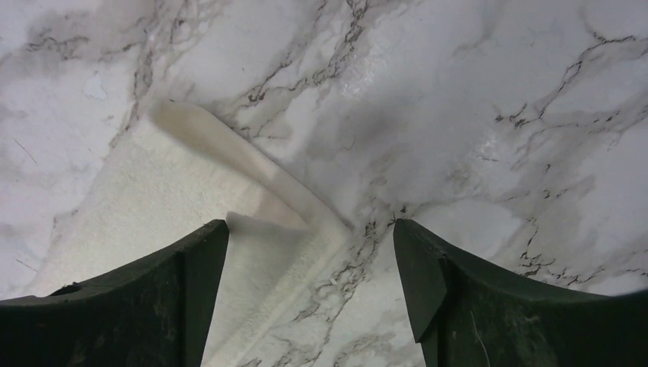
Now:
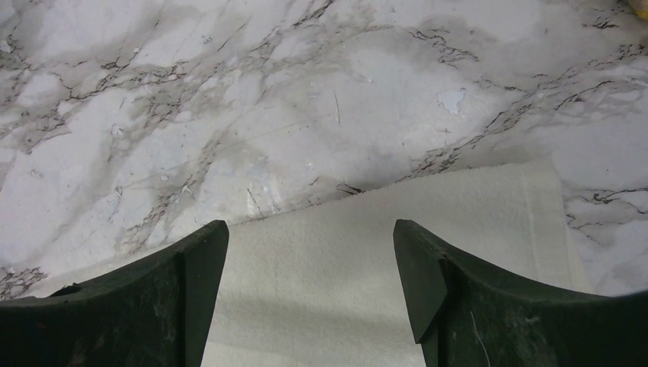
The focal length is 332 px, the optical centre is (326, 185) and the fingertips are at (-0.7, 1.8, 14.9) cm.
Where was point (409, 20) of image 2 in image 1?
[18, 38]
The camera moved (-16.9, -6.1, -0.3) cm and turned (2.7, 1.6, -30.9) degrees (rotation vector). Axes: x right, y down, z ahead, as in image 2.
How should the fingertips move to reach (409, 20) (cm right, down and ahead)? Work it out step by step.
Same point in image 1: (18, 38)
Lens distortion: small
Without the rotation = (18, 38) rotated by (-2.7, -1.6, 30.9) degrees = (126, -85)
Disparity in x = 126 - 409 = -283 px
Pixels from centre = 126 - 326 = -200 px
Depth = (focal length * move right - pixels from centre * move ahead) / disparity = (332 * (-16.9) - (-200) * (-0.3)) / (-283) = (-5610.8 - 60) / (-283) = -5670.8 / (-283) = 20.0 cm
Right of the camera: about 5.1 cm
Down from the camera: about -10.1 cm
Offset = (right, down, depth) - fingertips = (5.1, -10.1, 20.0) - (-0.7, 1.8, 14.9) = (5.8, -11.9, 5.1) cm
Would closing now pinch that exact spot? no
